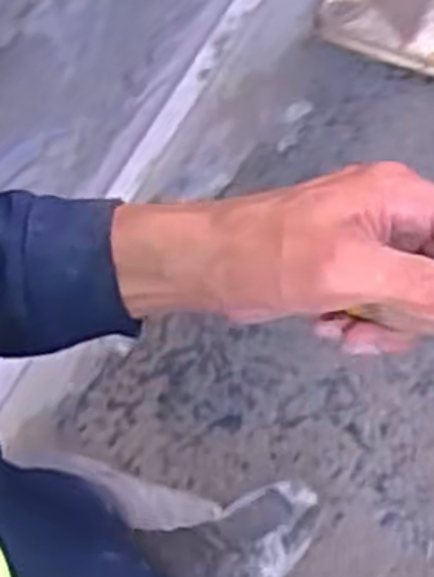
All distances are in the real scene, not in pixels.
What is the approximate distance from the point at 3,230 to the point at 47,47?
93.9 centimetres

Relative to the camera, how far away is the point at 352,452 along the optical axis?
4.960 ft

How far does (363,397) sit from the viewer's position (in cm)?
152.9

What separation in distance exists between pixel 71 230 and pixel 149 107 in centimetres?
124.6

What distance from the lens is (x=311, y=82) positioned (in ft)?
5.58

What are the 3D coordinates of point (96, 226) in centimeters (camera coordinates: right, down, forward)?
(-5.2, -2.8, 45.3)

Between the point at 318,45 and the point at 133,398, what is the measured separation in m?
0.65

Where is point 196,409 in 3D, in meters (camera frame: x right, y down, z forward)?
(-0.028, 0.180, 1.573)

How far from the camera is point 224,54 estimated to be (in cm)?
170.6

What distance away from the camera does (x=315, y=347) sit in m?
1.57

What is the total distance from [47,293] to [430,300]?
173mm

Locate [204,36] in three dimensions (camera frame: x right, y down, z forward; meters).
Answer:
(-0.022, -0.425, 1.696)

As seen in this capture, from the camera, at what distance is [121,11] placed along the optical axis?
148.0cm

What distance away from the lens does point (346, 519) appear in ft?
4.89

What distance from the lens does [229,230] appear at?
429 millimetres

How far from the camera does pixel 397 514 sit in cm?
147.4
